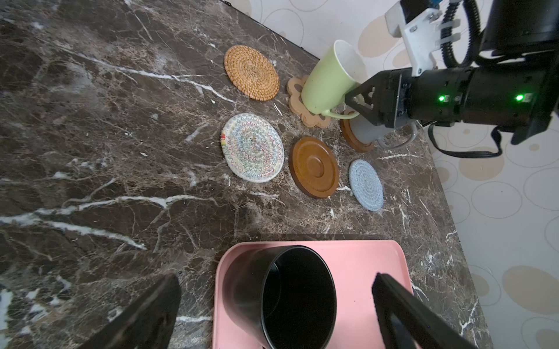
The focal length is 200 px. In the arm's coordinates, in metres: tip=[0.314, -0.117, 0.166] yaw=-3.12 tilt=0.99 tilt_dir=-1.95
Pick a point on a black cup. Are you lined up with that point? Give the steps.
Black cup: pixel (278, 281)
Going straight down, the gripper lands at: (202, 276)
Error right in the picture ≈ 0.092 m
Error up in the picture ≈ -0.008 m
Picture right, in the arm's axes = (cos(yaw), sin(yaw)) = (cos(-3.12), sin(-3.12)) = (-1.000, -0.022)
Picture up, in the arm's axes = (-sin(yaw), cos(yaw)) = (0.022, -1.000)
Move = error right · picture right + error up · picture up = 0.092 · (-1.000, -0.022) + (-0.008) · (0.022, -1.000) = (-0.092, 0.006) m
Target = tip + move = (0.314, -0.117) + (-0.092, 0.006) = (0.222, -0.111) m
Distance to move = √((-0.092)² + 0.006²) = 0.092 m
Lined up (within 0.02 m)? 0.092 ≥ 0.02, so no
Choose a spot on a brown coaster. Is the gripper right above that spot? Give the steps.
Brown coaster: pixel (313, 164)
Going straight down, the gripper lands at: (202, 276)
Error right in the picture ≈ 0.168 m
Error up in the picture ≈ 0.168 m
Picture right, in the arm's axes = (cos(yaw), sin(yaw)) = (cos(-3.12), sin(-3.12)) = (-1.000, -0.022)
Picture up, in the arm's axes = (-sin(yaw), cos(yaw)) = (0.022, -1.000)
Move = error right · picture right + error up · picture up = 0.168 · (-1.000, -0.022) + 0.168 · (0.022, -1.000) = (-0.164, -0.172) m
Target = tip + move = (0.314, -0.117) + (-0.164, -0.172) = (0.150, -0.289) m
Distance to move = √((-0.164)² + (-0.172)²) = 0.238 m
Lined up (within 0.02 m)? 0.238 ≥ 0.02, so no
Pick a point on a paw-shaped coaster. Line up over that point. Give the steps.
Paw-shaped coaster: pixel (311, 119)
Going straight down, the gripper lands at: (202, 276)
Error right in the picture ≈ 0.172 m
Error up in the picture ≈ 0.261 m
Picture right, in the arm's axes = (cos(yaw), sin(yaw)) = (cos(-3.12), sin(-3.12)) = (-1.000, -0.022)
Picture up, in the arm's axes = (-sin(yaw), cos(yaw)) = (0.022, -1.000)
Move = error right · picture right + error up · picture up = 0.172 · (-1.000, -0.022) + 0.261 · (0.022, -1.000) = (-0.166, -0.265) m
Target = tip + move = (0.314, -0.117) + (-0.166, -0.265) = (0.148, -0.382) m
Distance to move = √((-0.166)² + (-0.265)²) = 0.313 m
Lined up before the move (within 0.02 m)? 0.313 ≥ 0.02, so no
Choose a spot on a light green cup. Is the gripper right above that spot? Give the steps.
Light green cup: pixel (338, 73)
Going straight down, the gripper lands at: (202, 276)
Error right in the picture ≈ 0.148 m
Error up in the picture ≈ 0.273 m
Picture right, in the arm's axes = (cos(yaw), sin(yaw)) = (cos(-3.12), sin(-3.12)) = (-1.000, -0.022)
Picture up, in the arm's axes = (-sin(yaw), cos(yaw)) = (0.022, -1.000)
Move = error right · picture right + error up · picture up = 0.148 · (-1.000, -0.022) + 0.273 · (0.022, -1.000) = (-0.142, -0.276) m
Target = tip + move = (0.314, -0.117) + (-0.142, -0.276) = (0.172, -0.393) m
Distance to move = √((-0.142)² + (-0.276)²) = 0.310 m
Lined up (within 0.02 m)? 0.310 ≥ 0.02, so no
